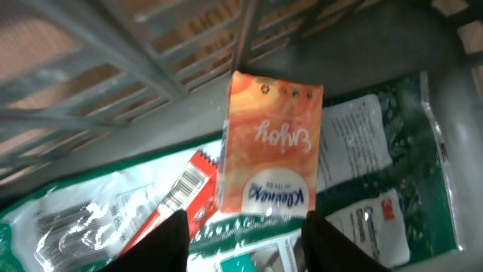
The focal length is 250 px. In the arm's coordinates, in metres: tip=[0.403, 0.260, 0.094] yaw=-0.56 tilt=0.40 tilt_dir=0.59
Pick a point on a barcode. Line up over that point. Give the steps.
Barcode: at (185, 188)
Where the gripper would land: (231, 198)
Gap right in the picture ≈ -0.024 m
Gap up in the picture ≈ -0.002 m
Picture right, in the arm's axes = (cos(yaw), sin(yaw)) = (cos(-0.56), sin(-0.56)) = (0.847, -0.531)
Picture up, in the arm's axes = (-sin(yaw), cos(yaw)) = (0.531, 0.847)
Move = gap right × picture right + gap up × picture up = -0.024 × (0.847, -0.531) + (-0.002) × (0.531, 0.847) = (-0.021, 0.011) m
Target = tip + move = (0.403, 0.260) + (-0.021, 0.011) = (0.382, 0.271) m
Distance to move = √((-0.021)² + 0.011²) = 0.024 m
Lined up already (within 0.02 m)? 0.024 ≥ 0.02, so no
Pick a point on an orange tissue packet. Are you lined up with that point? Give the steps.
Orange tissue packet: at (272, 143)
Where the gripper would land: (231, 198)
Gap right in the picture ≈ 0.022 m
Gap up in the picture ≈ 0.028 m
Picture right, in the arm's axes = (cos(yaw), sin(yaw)) = (cos(-0.56), sin(-0.56)) = (0.847, -0.531)
Picture up, in the arm's axes = (-sin(yaw), cos(yaw)) = (0.531, 0.847)
Move = gap right × picture right + gap up × picture up = 0.022 × (0.847, -0.531) + 0.028 × (0.531, 0.847) = (0.034, 0.012) m
Target = tip + move = (0.403, 0.260) + (0.034, 0.012) = (0.437, 0.272) m
Distance to move = √(0.034² + 0.012²) = 0.036 m
Lined up (within 0.02 m)? 0.036 ≥ 0.02, so no
